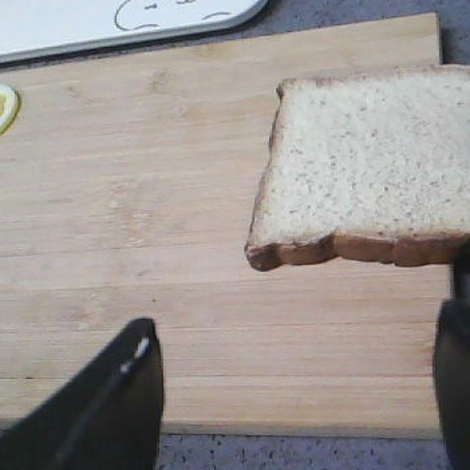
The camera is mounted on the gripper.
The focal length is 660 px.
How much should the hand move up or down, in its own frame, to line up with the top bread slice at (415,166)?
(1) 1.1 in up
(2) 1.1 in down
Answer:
2
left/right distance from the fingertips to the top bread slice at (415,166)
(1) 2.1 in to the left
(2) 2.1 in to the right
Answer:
2
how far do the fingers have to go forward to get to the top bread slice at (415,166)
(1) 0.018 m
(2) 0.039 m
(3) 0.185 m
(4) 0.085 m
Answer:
3
